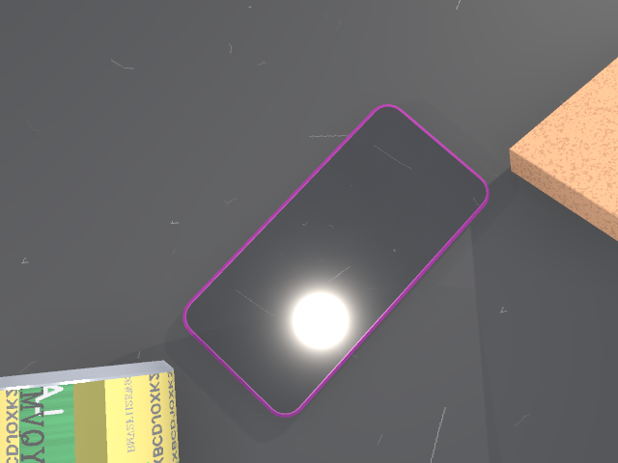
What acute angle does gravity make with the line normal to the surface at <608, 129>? Approximately 29°
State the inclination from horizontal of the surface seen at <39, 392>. Approximately 4°
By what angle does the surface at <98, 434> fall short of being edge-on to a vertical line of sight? Approximately 64°
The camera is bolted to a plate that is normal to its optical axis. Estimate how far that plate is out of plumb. Approximately 79°
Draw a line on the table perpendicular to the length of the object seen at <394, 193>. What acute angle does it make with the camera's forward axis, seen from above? Approximately 47°
